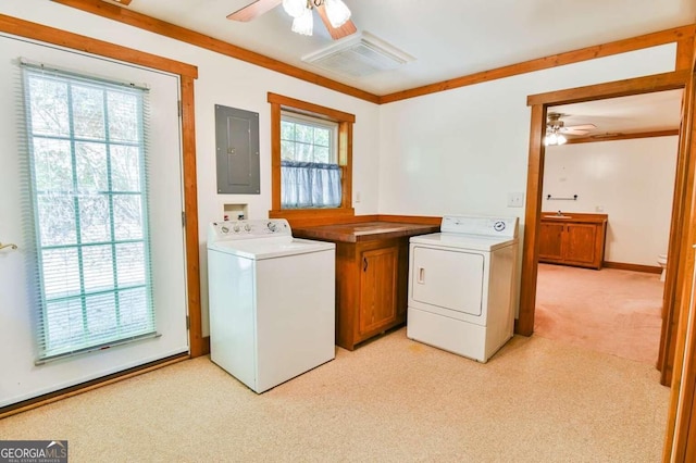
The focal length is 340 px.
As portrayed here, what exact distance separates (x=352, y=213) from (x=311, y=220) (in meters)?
0.67

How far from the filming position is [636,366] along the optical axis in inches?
99.4

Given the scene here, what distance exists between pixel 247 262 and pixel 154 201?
84 cm

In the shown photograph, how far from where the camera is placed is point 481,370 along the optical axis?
247 centimetres

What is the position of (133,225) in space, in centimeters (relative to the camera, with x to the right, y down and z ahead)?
(-144, -4, 228)

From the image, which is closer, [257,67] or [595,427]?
[595,427]

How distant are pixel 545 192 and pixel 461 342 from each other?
5275mm

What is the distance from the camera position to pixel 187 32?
2426 millimetres

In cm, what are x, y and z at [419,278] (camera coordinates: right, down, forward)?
(61, 40, 290)

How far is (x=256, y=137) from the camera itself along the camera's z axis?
286 cm

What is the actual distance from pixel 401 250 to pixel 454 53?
5.69 ft

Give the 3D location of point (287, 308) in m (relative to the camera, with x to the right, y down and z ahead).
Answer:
(-0.40, 0.51, 2.27)

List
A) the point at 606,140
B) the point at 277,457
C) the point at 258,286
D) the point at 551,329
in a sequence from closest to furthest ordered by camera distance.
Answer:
the point at 277,457 < the point at 258,286 < the point at 551,329 < the point at 606,140

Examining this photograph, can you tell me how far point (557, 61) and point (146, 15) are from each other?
3110 millimetres

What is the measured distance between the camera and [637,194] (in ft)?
18.9

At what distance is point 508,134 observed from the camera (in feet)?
10.2

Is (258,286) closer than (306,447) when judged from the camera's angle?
No

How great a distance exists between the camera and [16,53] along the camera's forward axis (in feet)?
6.01

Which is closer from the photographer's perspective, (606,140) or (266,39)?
(266,39)

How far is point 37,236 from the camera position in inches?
76.2

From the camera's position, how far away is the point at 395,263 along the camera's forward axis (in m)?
3.12

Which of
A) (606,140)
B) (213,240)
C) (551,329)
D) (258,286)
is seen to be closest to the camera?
(258,286)

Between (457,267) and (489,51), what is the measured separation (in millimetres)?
1778
